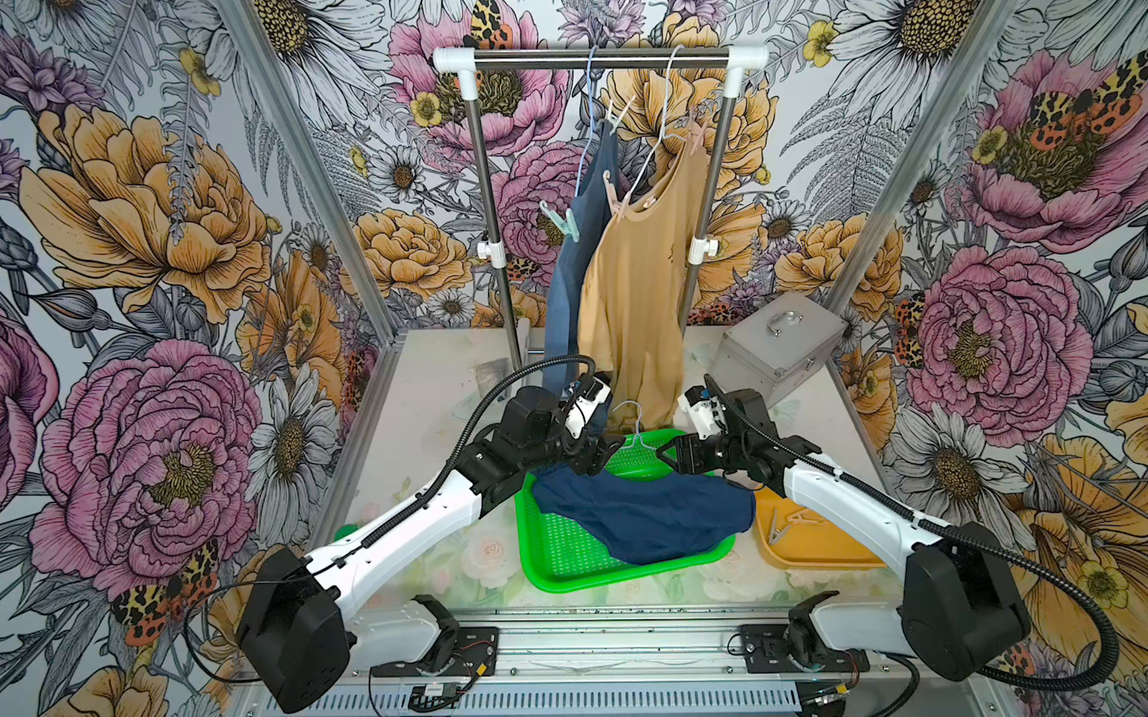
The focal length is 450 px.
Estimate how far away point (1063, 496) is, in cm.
64.3
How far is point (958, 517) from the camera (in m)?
0.824
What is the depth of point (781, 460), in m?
0.607
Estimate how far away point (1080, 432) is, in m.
0.623
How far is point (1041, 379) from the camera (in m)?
0.672
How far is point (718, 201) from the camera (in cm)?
99.5
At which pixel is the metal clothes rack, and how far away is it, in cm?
(467, 62), 59.0 cm
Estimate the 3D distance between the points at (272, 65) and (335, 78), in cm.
9.4
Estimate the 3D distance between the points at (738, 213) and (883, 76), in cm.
32.9
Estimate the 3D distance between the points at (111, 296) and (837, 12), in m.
1.118
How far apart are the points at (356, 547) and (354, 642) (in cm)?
10.4
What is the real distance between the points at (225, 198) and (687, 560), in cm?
94.4
